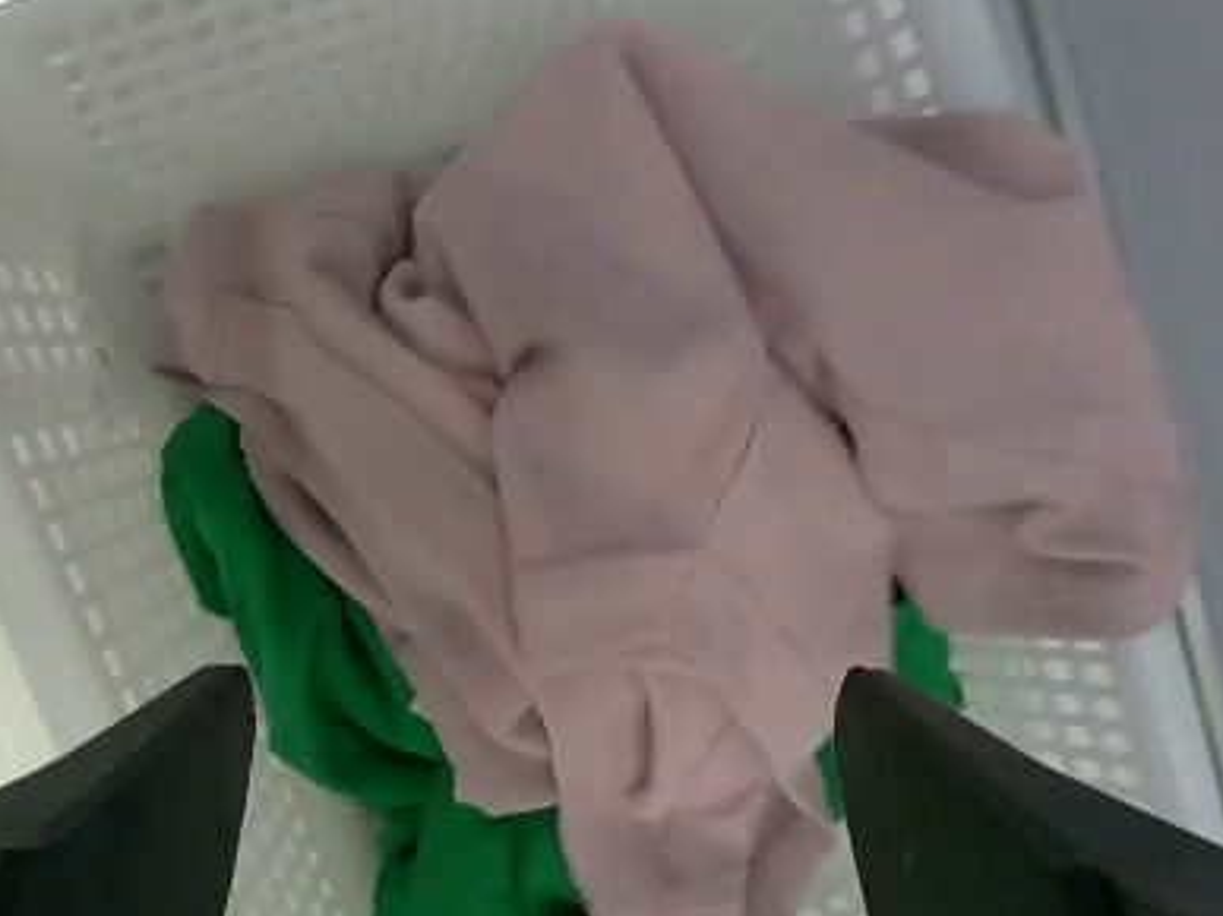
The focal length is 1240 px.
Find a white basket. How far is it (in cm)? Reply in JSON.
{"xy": [7, 115], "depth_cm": 28.3}
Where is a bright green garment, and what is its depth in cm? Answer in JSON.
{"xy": [339, 718], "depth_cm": 34.7}
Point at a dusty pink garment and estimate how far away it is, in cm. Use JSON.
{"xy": [797, 399], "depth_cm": 29.9}
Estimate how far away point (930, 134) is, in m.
0.307
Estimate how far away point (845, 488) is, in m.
0.309
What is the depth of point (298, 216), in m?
0.305
